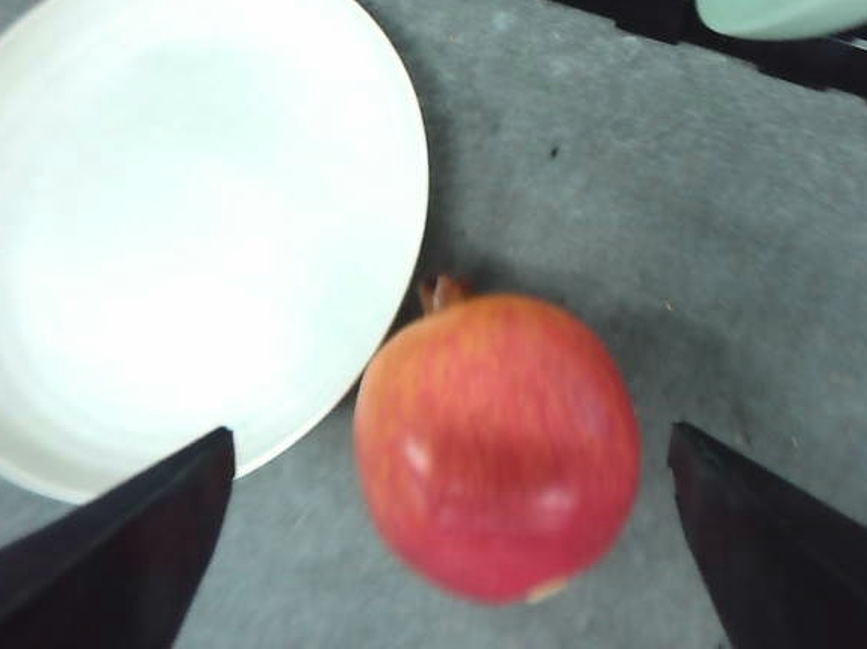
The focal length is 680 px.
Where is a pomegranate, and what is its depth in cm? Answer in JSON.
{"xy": [495, 433], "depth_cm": 15.7}
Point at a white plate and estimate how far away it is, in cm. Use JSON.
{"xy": [192, 145], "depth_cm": 26.8}
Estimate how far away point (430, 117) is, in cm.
25.5
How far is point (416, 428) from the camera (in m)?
0.16
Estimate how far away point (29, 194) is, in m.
0.28
